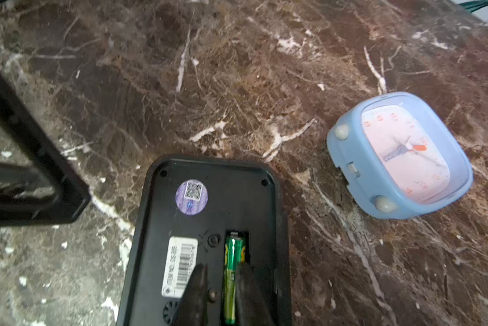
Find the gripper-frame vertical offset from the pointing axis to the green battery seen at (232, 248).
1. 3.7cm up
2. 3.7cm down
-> 2
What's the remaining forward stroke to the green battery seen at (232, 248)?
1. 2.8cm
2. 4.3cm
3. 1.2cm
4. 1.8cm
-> 2
